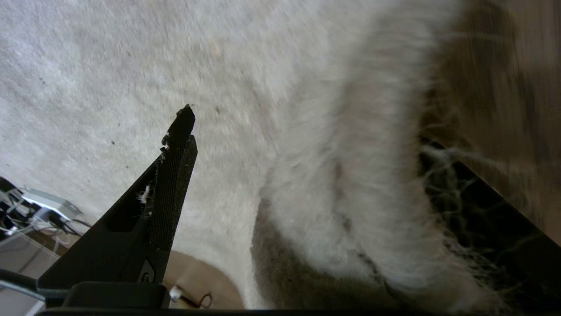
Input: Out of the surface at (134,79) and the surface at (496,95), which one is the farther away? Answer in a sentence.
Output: It's the surface at (134,79).
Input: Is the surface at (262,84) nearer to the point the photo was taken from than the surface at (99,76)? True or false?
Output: True
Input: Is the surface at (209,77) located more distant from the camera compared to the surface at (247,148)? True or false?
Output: False
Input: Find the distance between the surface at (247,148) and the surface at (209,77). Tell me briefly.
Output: Estimated: 2.7 inches.
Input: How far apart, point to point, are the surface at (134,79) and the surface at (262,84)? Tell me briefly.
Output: Roughly 4.6 inches in a straight line.
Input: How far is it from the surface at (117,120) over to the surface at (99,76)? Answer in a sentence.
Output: I get 2.4 inches.
